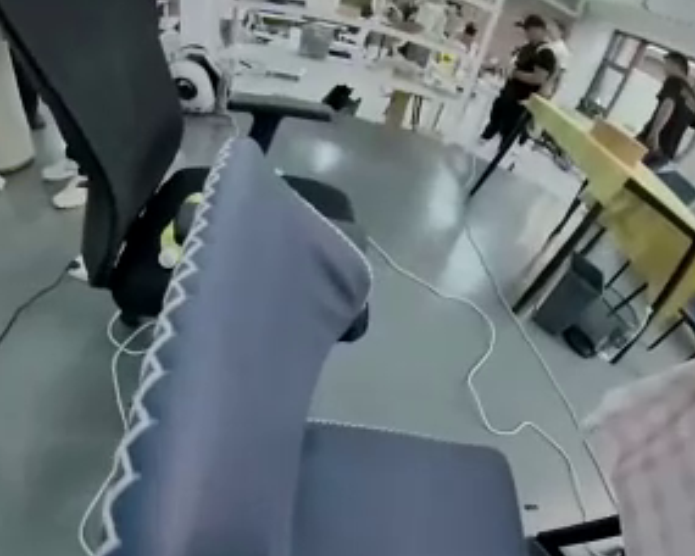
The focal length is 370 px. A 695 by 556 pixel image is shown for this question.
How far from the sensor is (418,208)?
2.228 metres

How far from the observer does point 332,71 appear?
11.297 ft

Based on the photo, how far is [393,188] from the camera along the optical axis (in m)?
2.343

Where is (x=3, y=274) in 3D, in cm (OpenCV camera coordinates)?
(-121.0, -10.5, 98.8)

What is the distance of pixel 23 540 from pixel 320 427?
73.1cm

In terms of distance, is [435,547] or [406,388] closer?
[435,547]

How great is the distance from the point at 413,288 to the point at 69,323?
4.271 feet

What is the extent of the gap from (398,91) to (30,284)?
327.5cm

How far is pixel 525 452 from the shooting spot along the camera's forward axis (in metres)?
1.154

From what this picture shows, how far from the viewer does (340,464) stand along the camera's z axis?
466mm

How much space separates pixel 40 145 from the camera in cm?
179.6

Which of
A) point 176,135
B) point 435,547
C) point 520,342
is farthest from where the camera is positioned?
point 520,342

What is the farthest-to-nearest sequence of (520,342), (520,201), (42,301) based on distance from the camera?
(520,201)
(520,342)
(42,301)

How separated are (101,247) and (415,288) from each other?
50.56 inches

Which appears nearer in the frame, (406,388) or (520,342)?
(406,388)

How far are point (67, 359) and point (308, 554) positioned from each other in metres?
0.903

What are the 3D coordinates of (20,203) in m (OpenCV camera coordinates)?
(-1.445, -0.466, 1.327)

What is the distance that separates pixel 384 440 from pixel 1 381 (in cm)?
102.6

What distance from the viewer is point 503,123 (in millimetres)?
3689

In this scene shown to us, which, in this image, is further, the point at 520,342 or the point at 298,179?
the point at 520,342

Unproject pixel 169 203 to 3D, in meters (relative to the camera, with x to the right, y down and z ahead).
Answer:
(-0.378, -0.183, 0.774)

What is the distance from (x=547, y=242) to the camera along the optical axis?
249.6cm

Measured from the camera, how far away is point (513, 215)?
268.1cm
